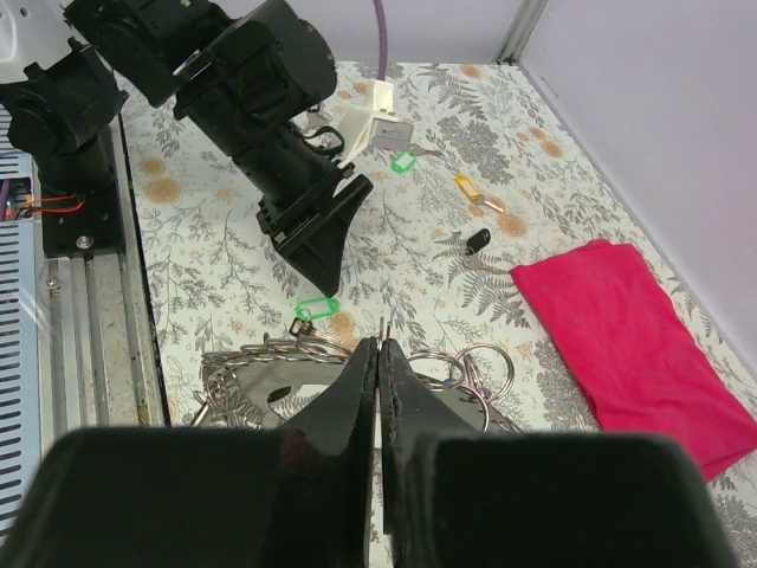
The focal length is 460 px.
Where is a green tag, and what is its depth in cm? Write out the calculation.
Pixel: (309, 310)
Edges: (296, 313), (339, 302)
Apparent size = sqrt((339 - 296)^2 + (313 - 302)^2) = 44 px
Real size: about 4.8 cm
Depth = focal length * real size / apparent size = 460 * 4.8 / 44 = 50.2 cm
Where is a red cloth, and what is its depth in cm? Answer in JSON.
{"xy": [636, 363], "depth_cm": 55.3}
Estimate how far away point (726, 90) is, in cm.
60.9
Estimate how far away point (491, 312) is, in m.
0.56
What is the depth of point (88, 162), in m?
0.46
